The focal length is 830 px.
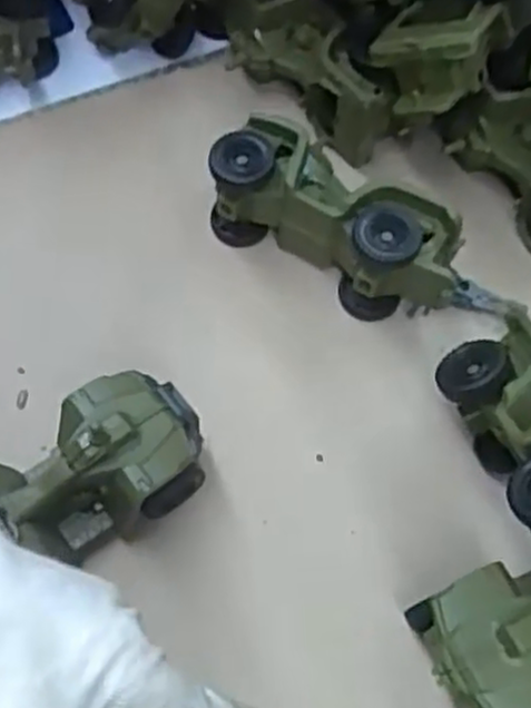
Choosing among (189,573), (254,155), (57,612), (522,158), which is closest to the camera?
(57,612)

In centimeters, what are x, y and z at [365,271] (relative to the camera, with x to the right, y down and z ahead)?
(6.6, -5.5, 56.2)

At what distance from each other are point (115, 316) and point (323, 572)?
9.11 inches

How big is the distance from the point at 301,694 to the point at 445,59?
413 mm

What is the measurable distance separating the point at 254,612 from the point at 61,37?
0.509 meters

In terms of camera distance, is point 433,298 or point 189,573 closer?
point 189,573

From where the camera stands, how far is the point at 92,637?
0.837 feet

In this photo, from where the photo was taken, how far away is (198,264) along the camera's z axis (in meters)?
0.617

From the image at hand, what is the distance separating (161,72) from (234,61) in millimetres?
69

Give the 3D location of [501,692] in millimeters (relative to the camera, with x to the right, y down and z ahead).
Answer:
(122, 175, 427)

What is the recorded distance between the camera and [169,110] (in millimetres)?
686

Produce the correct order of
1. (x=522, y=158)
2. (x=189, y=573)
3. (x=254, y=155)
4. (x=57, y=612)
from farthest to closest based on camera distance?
(x=522, y=158), (x=254, y=155), (x=189, y=573), (x=57, y=612)

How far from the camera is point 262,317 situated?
1.963 feet

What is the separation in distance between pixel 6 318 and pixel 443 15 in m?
0.372

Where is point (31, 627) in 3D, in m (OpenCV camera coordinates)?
(-0.072, 0.084, 0.246)

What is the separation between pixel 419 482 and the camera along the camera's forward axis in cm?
54.4

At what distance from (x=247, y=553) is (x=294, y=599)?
0.040 m

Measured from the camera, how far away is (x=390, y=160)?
669mm

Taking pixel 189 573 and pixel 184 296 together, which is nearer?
pixel 189 573

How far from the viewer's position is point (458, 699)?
0.437 meters

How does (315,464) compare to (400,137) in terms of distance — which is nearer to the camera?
(315,464)

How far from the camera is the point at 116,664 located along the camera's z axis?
0.259 meters

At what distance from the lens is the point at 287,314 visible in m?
0.602
